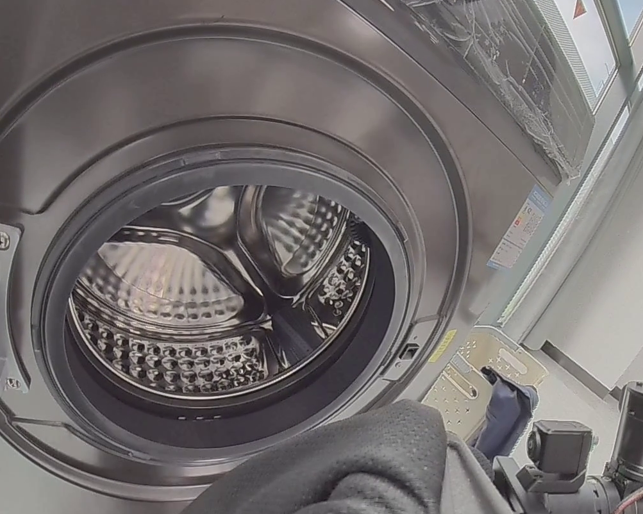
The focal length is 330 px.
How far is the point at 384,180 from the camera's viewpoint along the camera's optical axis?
0.248 meters

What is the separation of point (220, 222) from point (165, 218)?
8.0 centimetres

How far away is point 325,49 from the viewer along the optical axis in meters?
0.177

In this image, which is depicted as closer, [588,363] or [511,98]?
[511,98]

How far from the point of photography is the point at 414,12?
0.562 feet

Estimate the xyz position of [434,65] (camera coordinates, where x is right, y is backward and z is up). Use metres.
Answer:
(0.070, -0.198, 0.132)

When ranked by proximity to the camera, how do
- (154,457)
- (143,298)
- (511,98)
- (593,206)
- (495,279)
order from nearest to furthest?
(511,98) → (154,457) → (495,279) → (143,298) → (593,206)

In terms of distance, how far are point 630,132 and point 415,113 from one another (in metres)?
2.339

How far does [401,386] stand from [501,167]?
29.9 cm

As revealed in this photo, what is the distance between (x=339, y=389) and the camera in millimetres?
375

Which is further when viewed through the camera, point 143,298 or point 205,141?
point 143,298

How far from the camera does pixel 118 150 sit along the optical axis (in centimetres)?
17.2

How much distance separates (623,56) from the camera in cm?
128.2

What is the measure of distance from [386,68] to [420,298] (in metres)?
0.234

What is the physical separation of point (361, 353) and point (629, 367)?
2.493 meters

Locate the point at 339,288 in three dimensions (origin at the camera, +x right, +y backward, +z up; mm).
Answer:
(31, -608, -56)

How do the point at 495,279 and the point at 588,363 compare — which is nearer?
the point at 495,279

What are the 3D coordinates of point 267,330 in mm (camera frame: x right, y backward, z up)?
(-105, -634, -137)

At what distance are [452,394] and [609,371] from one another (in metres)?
1.909

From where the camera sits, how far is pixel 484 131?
0.244 m

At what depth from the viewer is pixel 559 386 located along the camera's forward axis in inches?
68.27

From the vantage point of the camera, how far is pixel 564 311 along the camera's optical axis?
1899 millimetres

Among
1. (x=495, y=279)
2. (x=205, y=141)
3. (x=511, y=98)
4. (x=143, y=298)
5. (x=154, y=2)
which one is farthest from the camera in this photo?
(x=143, y=298)
